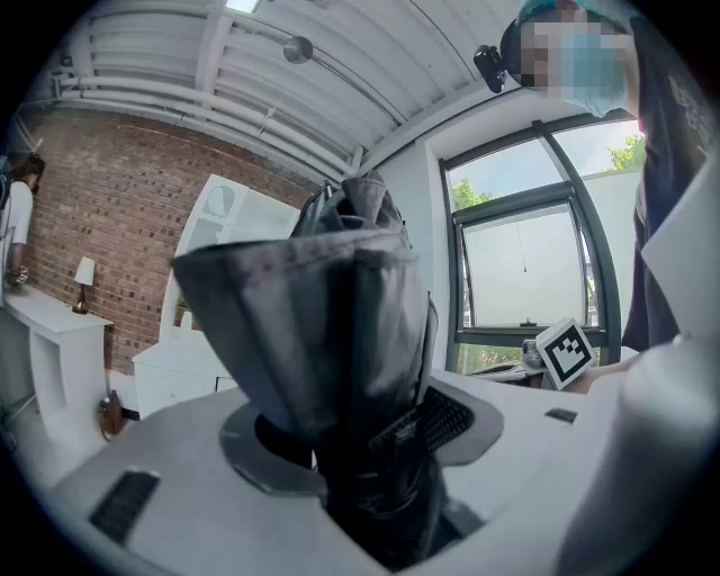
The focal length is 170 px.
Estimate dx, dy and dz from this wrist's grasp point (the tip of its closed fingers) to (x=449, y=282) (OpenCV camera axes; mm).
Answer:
(584, -75, 970)

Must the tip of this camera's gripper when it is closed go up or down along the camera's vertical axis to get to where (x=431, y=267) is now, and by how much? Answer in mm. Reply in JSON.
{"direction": "up", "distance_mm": 167}

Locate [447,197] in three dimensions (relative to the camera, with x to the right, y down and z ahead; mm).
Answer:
(694, -726, 1214)

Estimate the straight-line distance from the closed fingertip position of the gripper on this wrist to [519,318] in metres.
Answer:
1.200

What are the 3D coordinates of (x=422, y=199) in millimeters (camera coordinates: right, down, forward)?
(443, -637, 1135)

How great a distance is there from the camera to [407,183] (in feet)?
4.227

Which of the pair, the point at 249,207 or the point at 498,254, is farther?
the point at 249,207

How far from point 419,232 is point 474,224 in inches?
18.68

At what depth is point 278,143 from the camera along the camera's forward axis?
1.246 meters

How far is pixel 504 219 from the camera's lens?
0.960 metres

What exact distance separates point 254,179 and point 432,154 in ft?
5.683

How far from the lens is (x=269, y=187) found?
1.474 m

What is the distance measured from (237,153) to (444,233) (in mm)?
2110

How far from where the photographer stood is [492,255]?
3.359 feet

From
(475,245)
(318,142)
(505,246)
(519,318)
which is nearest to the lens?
(519,318)

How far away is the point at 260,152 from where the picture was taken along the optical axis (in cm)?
136.9

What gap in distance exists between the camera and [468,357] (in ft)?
3.177

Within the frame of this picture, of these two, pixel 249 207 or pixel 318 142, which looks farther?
pixel 318 142

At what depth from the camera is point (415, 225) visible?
1.133 meters

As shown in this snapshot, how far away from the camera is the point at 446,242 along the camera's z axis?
3.687ft

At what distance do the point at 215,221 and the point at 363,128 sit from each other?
1710 mm

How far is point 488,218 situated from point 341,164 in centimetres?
144.3

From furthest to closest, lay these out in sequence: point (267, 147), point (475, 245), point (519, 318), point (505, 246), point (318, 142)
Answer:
point (318, 142) → point (267, 147) → point (475, 245) → point (505, 246) → point (519, 318)

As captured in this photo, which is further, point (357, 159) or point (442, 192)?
point (357, 159)

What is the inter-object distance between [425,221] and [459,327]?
744mm

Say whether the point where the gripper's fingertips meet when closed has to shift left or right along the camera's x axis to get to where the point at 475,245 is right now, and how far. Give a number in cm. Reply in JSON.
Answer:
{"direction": "right", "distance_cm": 84.3}

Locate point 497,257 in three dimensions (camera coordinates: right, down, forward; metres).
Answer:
(0.941, -0.202, 0.991)
